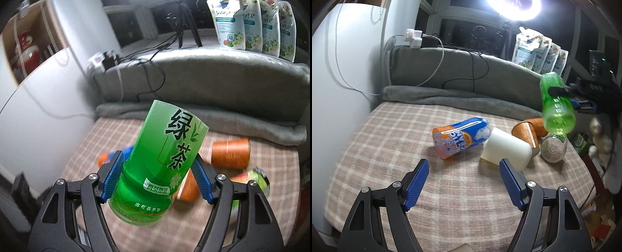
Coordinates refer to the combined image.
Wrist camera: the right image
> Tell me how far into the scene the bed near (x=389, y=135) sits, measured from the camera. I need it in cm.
Depth: 26.0 cm.
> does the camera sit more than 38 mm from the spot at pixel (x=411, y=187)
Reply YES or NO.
YES.
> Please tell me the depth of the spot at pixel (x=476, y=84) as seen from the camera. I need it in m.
The depth is 0.412 m.
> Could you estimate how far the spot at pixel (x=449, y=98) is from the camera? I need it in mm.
407 mm or so.
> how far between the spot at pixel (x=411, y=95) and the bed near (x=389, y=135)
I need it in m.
Somewhere around 0.181 m.
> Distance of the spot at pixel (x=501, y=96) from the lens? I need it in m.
It's 0.442 m away.
